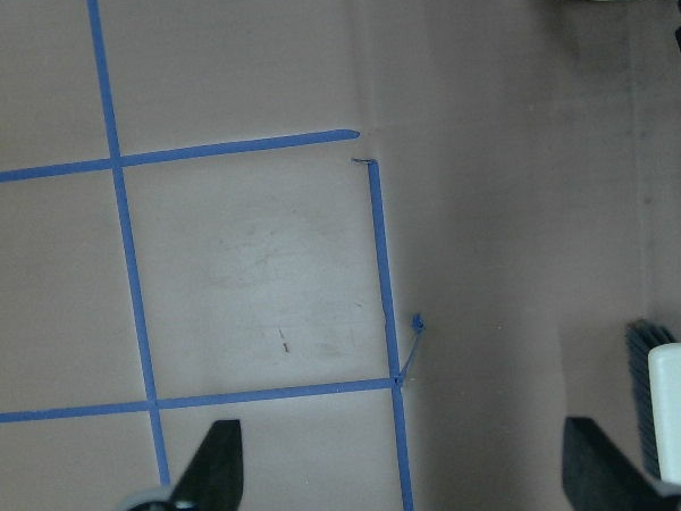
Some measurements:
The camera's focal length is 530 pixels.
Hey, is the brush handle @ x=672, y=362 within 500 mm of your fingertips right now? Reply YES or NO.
YES
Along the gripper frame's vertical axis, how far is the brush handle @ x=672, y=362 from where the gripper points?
75 mm down
